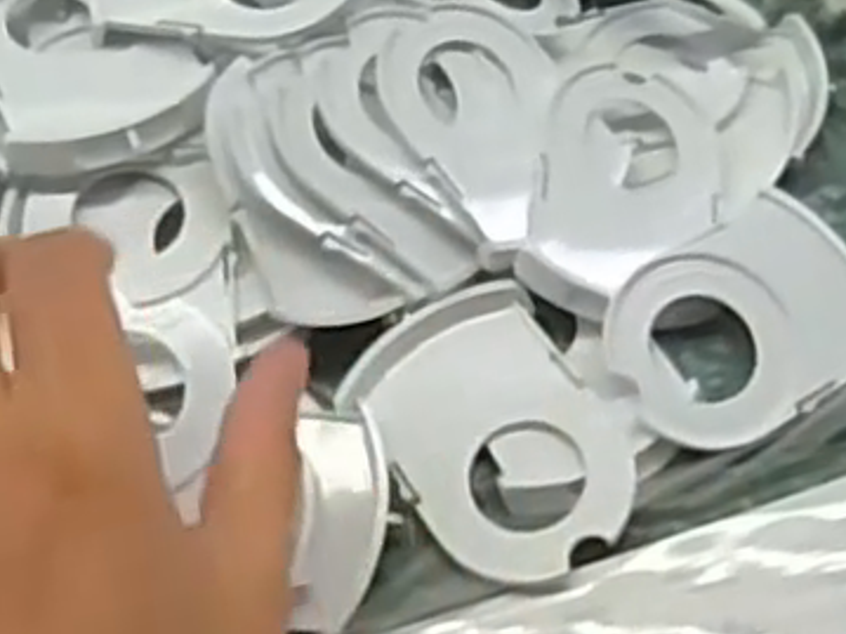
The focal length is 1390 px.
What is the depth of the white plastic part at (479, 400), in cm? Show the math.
Edges: (392, 327), (569, 572)
Real span ≈ 7.8 cm
Span in the image = √((569 − 392)² + (572 − 327)²) = 302 px
Distance = focal length × real span / span in the image = 1390 × 7.8 / 302 = 35.9 cm
